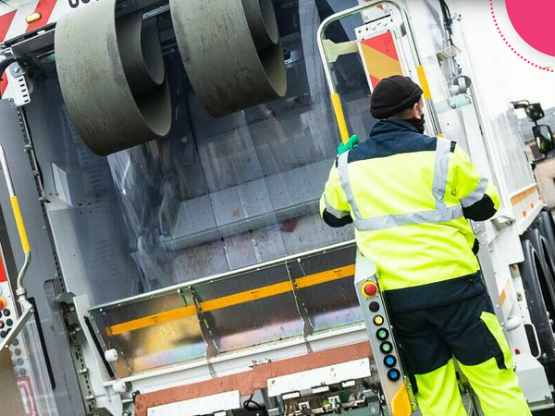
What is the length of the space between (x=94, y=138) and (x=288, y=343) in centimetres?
132

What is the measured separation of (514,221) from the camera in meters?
4.79

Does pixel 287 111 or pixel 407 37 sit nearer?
pixel 407 37

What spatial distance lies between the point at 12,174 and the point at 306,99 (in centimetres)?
158

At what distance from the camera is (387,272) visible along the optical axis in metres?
3.09

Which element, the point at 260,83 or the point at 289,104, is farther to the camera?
the point at 289,104

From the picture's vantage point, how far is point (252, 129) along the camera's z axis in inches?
180

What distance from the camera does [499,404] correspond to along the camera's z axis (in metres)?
3.02

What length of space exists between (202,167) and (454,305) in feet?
6.63

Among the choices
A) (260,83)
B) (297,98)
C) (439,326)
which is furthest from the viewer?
(297,98)

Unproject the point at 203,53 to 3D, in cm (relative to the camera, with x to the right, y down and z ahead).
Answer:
(-33, -68, 359)

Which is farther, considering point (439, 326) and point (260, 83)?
point (260, 83)

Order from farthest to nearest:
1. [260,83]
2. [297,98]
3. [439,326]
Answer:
[297,98]
[260,83]
[439,326]

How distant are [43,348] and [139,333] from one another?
48cm

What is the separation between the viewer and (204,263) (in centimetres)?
456

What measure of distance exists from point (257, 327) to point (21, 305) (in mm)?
1126

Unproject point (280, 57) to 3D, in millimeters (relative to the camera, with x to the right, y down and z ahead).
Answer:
(16, -729, 3978)

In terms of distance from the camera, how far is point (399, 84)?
3190mm

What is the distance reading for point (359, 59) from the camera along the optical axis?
13.9ft

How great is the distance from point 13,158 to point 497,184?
102 inches

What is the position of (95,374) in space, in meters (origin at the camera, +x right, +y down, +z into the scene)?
(-0.92, 0.85, 4.16)

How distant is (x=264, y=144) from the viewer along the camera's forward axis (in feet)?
15.0

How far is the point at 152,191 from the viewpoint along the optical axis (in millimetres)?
4623
